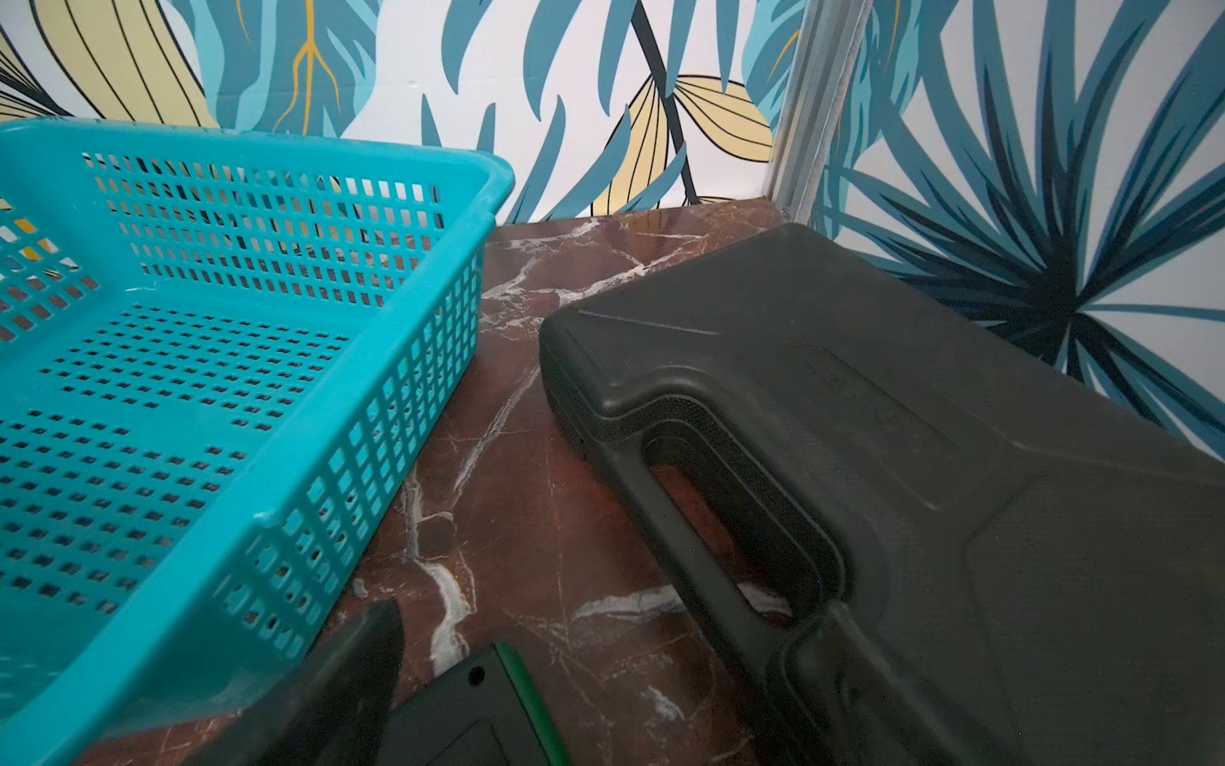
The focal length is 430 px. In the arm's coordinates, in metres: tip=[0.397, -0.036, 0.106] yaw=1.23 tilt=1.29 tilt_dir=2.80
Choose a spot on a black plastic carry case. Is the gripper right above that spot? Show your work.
Black plastic carry case: pixel (980, 528)
Going straight down, the gripper lands at: (604, 723)
Offset right in the image ≈ 0.121 m
Offset up in the image ≈ 0.036 m
Image right, in the arm's axes = (cos(yaw), sin(yaw)) = (cos(1.23), sin(1.23)) = (0.334, 0.942)
Image up, in the arm's axes = (-sin(yaw), cos(yaw)) = (-0.942, 0.334)
Move = offset right × image right + offset up × image up = 0.121 × (0.334, 0.942) + 0.036 × (-0.942, 0.334) = (0.007, 0.126) m
Target = tip + move = (0.397, -0.036) + (0.007, 0.126) = (0.404, 0.090) m
Length of the move = √(0.007² + 0.126²) = 0.126 m
Lined up (within 0.02 m)? 0.126 ≥ 0.02, so no
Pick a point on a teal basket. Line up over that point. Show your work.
Teal basket: pixel (240, 283)
Going straight down, the gripper lands at: (604, 723)
Offset right in the image ≈ -0.259 m
Offset up in the image ≈ 0.228 m
Image right, in the arm's axes = (cos(yaw), sin(yaw)) = (cos(1.23), sin(1.23)) = (0.334, 0.942)
Image up, in the arm's axes = (-sin(yaw), cos(yaw)) = (-0.942, 0.334)
Move = offset right × image right + offset up × image up = -0.259 × (0.334, 0.942) + 0.228 × (-0.942, 0.334) = (-0.301, -0.168) m
Target = tip + move = (0.397, -0.036) + (-0.301, -0.168) = (0.096, -0.204) m
Length of the move = √((-0.301)² + (-0.168)²) = 0.345 m
Already lined up (within 0.02 m)? 0.345 ≥ 0.02, so no
